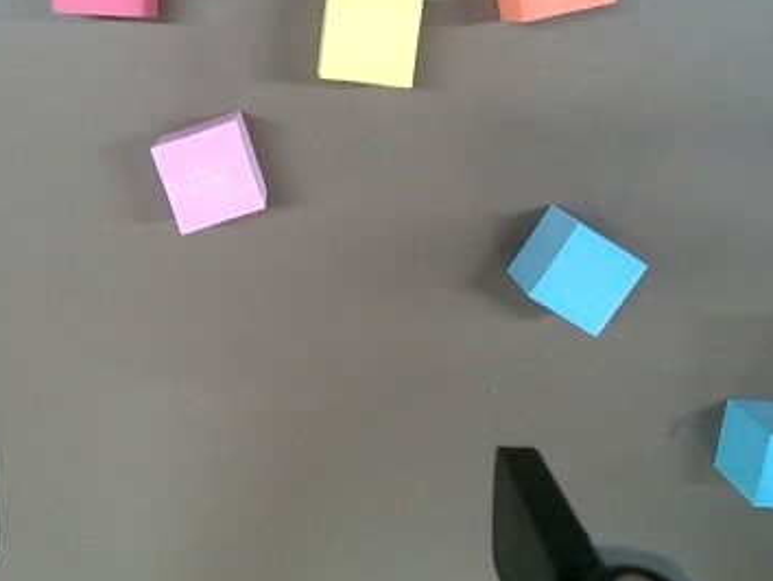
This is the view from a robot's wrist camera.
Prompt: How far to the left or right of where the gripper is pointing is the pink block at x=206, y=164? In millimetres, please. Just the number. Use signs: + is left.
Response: +51

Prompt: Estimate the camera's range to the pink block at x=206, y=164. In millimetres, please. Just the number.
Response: 562

